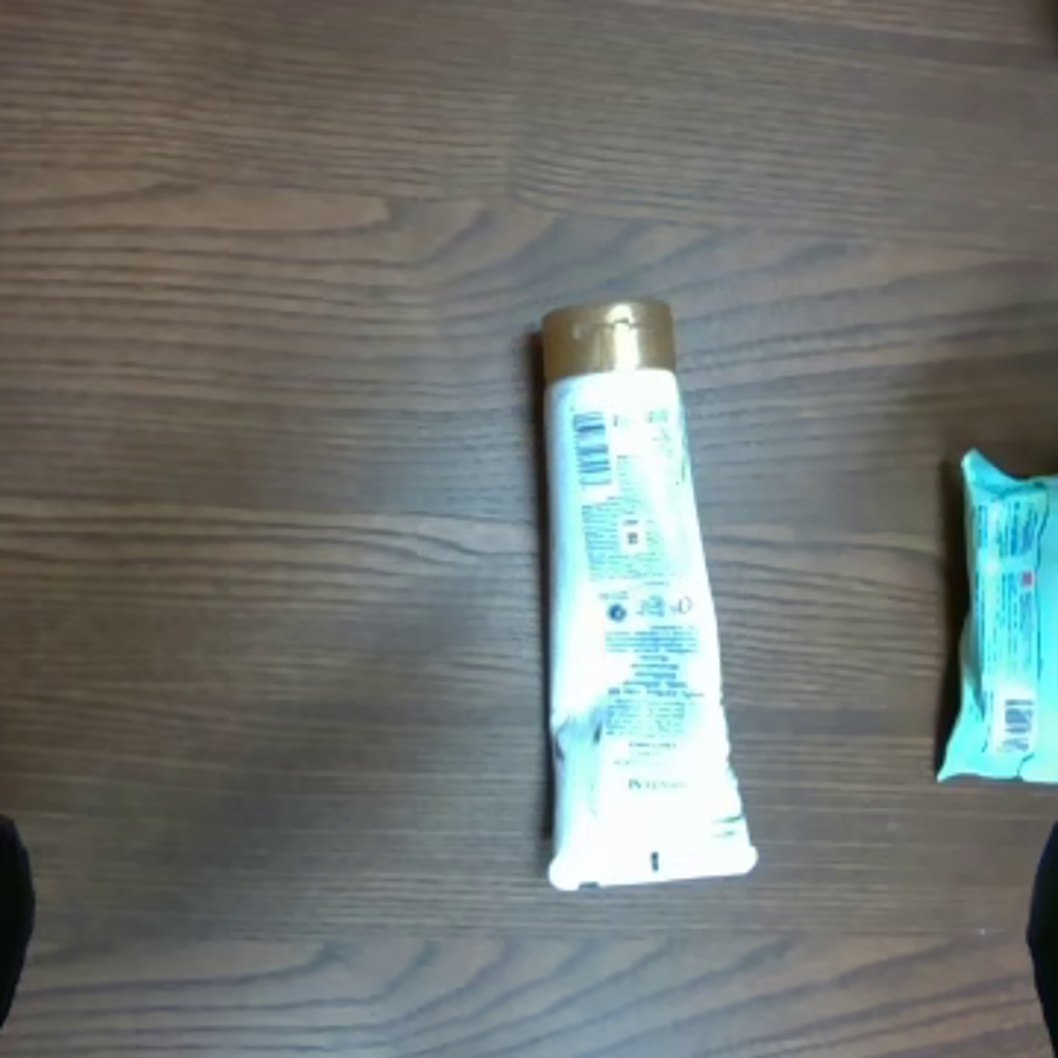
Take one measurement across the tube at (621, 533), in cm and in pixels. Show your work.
Actual size ≈ 20.7 cm
Opposite edges: (601, 303), (653, 879)
Apparent size = √((653 - 601)² + (879 - 303)²) = 578 px
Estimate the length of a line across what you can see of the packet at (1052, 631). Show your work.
Actual size ≈ 12.0 cm
Opposite edges: (1049, 780), (1057, 477)
Apparent size = √((1057 - 1049)² + (780 - 477)²) = 303 px
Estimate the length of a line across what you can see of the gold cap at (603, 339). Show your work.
Actual size ≈ 4.6 cm
Opposite edges: (544, 346), (672, 331)
Apparent size = √((672 - 544)² + (346 - 331)²) = 129 px
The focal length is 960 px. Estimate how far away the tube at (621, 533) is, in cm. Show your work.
Depth = focal length × actual size / apparent size = 960 × 20.7 / 578 = 34.4 cm
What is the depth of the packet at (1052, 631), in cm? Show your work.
Depth = focal length × actual size / apparent size = 960 × 12.0 / 303 = 38.0 cm
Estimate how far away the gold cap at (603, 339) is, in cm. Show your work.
Depth = focal length × actual size / apparent size = 960 × 4.6 / 129 = 34.2 cm
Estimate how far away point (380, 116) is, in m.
0.367
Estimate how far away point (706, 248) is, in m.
0.382
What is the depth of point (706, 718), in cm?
33.5
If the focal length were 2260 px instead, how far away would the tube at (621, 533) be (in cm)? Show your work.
Depth = focal length × actual size / apparent size = 2260 × 20.7 / 578 = 80.9 cm
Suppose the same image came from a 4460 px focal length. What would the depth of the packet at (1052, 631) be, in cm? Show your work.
Depth = focal length × actual size / apparent size = 4460 × 12.0 / 303 = 176.6 cm
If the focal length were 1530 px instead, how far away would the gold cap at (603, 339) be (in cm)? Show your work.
Depth = focal length × actual size / apparent size = 1530 × 4.6 / 129 = 54.6 cm
